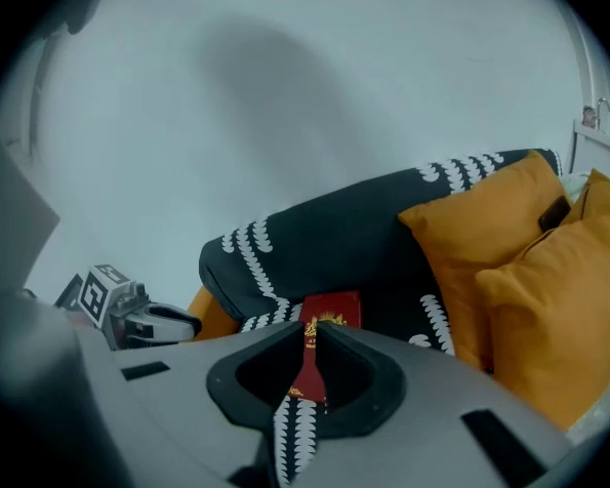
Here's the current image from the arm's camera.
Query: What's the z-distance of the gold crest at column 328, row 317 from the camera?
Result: about 14.4 in
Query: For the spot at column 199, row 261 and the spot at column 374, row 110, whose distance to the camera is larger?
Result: the spot at column 199, row 261
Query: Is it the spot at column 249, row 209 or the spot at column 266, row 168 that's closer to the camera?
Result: the spot at column 266, row 168
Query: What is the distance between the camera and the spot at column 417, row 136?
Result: about 10.8 in
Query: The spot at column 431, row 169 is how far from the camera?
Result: about 11.3 in
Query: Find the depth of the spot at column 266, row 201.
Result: about 16.7 in
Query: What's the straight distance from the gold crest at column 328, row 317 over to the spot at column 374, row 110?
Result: about 20.0 in
